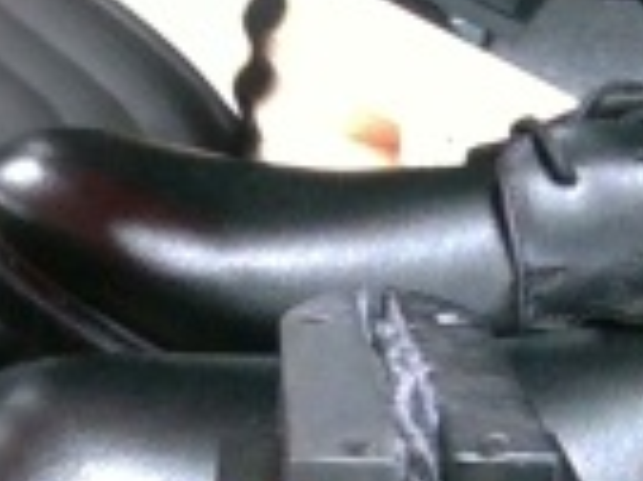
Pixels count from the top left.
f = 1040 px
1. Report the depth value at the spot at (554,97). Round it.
That's 60 cm.
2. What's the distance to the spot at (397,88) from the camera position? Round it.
Close to 57 cm.
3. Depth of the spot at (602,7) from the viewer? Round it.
The depth is 145 cm.
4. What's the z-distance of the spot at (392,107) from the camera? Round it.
It's about 57 cm away.
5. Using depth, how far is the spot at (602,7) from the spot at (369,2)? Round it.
Somewhere around 92 cm.
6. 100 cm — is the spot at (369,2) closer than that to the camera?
Yes
